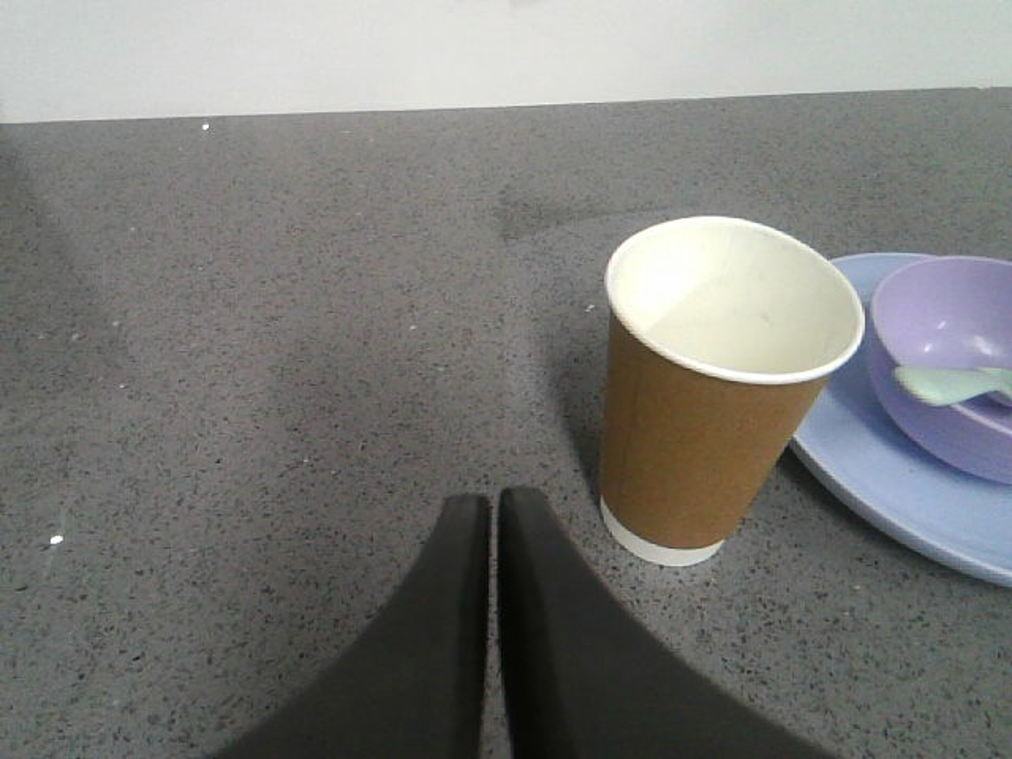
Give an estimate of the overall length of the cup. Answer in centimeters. 13.0
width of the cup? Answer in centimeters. 7.4
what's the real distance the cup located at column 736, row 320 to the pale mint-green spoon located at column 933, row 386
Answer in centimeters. 7.9
